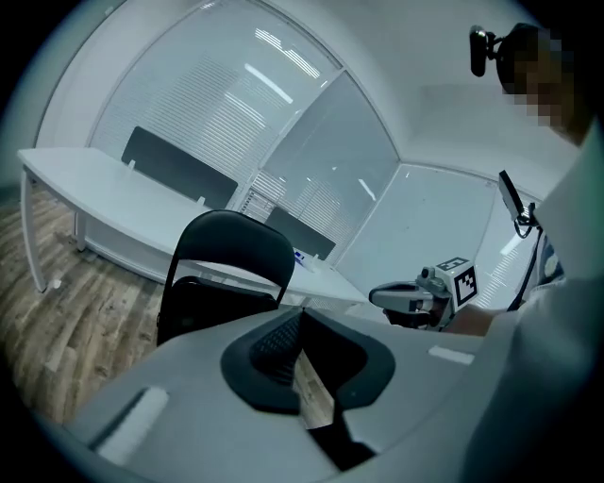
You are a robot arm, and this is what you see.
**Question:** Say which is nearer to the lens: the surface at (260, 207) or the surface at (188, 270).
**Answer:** surface at (188, 270)

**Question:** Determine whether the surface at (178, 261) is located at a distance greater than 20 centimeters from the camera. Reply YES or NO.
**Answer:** YES

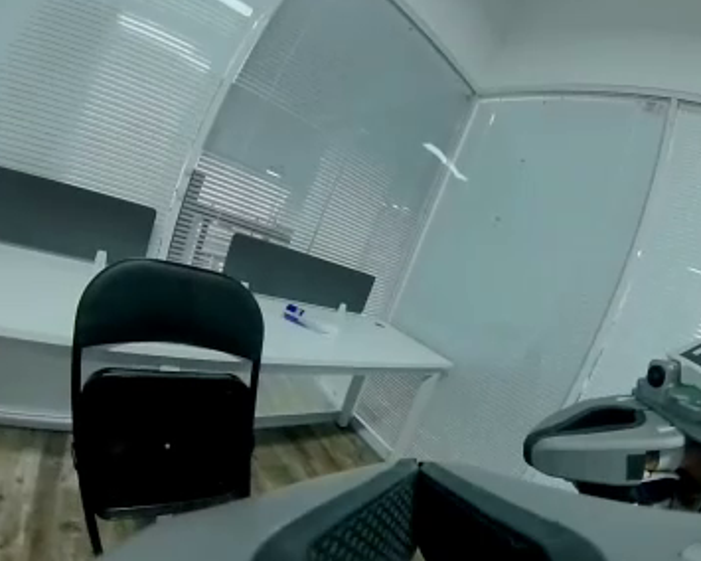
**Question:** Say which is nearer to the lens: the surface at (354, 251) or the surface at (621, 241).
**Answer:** surface at (621, 241)

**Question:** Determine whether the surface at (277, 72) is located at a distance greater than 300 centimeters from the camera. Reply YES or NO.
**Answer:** NO

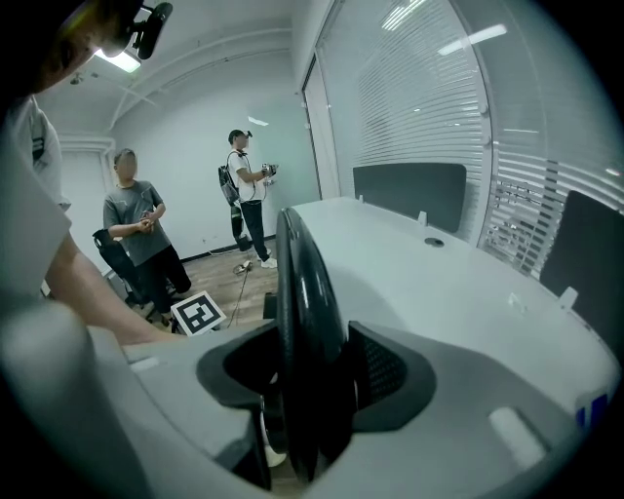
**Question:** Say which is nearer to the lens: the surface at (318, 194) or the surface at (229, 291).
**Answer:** surface at (229, 291)

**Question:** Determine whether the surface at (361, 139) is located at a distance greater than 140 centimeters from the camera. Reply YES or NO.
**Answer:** NO

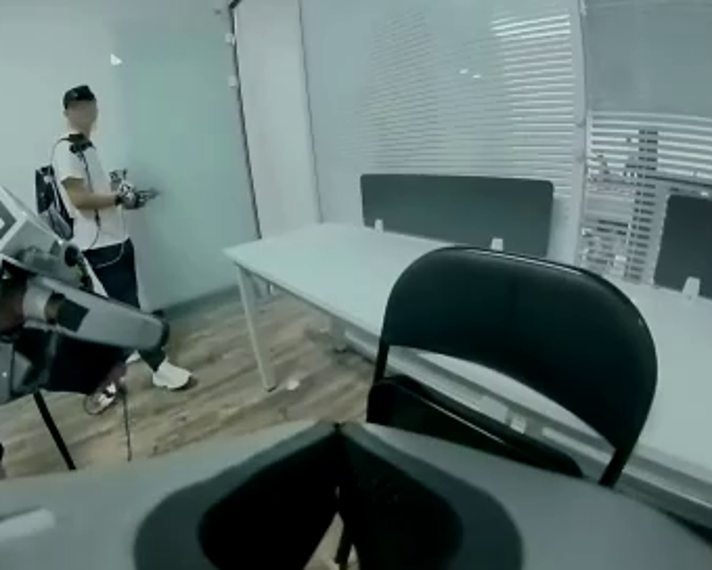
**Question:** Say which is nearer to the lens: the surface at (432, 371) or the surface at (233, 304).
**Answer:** surface at (432, 371)

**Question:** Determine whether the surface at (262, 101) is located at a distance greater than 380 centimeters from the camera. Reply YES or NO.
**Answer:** NO

